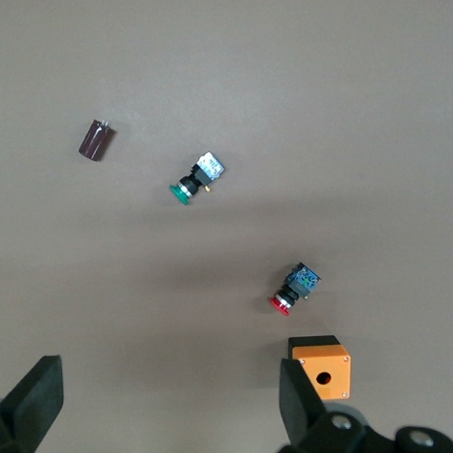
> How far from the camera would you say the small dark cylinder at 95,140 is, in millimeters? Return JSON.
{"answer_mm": 512}
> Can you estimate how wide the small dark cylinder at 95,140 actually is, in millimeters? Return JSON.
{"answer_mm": 31}
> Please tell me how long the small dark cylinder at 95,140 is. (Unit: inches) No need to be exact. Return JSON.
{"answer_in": 2}
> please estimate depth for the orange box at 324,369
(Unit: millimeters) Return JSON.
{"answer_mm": 538}
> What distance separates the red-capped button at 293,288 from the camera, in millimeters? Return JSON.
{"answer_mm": 552}
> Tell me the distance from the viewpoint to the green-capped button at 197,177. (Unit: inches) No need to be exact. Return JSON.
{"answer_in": 21}
